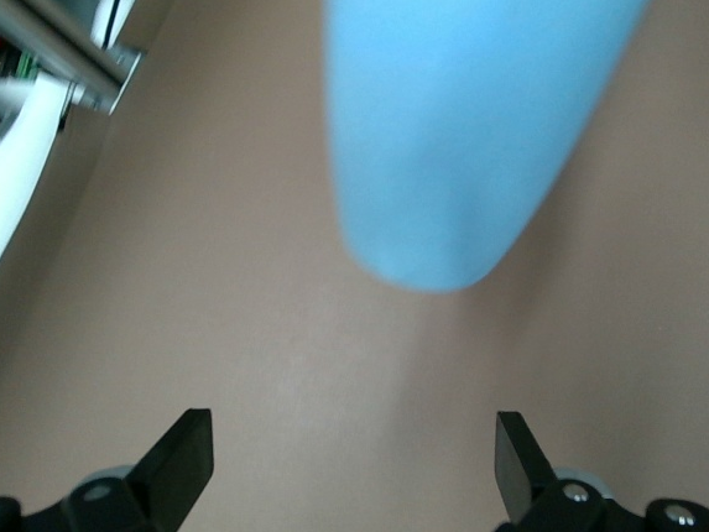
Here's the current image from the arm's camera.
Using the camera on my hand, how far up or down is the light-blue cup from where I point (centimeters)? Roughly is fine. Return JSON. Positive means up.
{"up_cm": 13}
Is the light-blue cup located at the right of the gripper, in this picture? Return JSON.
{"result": true}
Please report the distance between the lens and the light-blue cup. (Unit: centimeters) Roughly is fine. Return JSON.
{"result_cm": 16}
